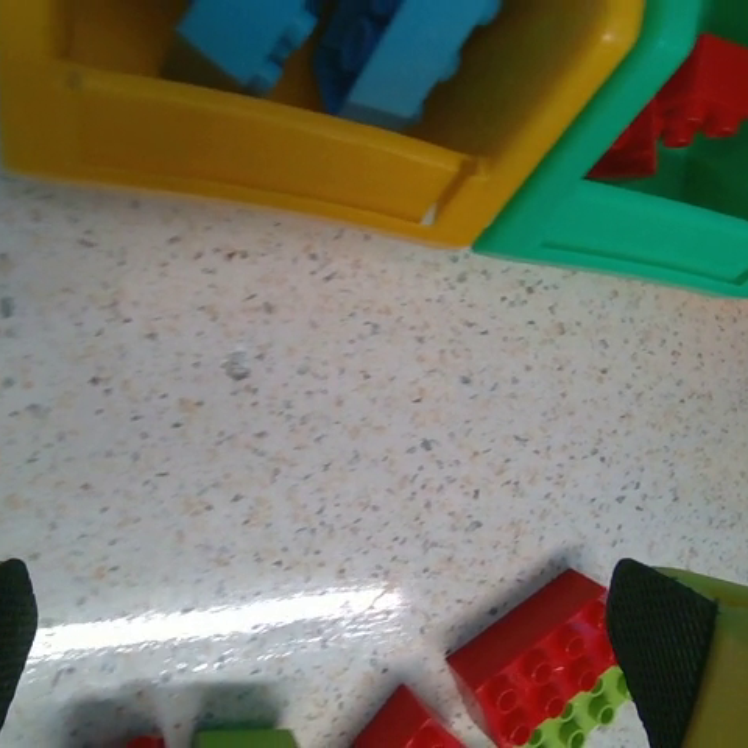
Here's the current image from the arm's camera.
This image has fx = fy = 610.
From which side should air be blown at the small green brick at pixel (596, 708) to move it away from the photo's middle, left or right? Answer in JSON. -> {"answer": "left"}
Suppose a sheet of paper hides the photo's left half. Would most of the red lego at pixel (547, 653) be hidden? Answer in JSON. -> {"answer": "no"}
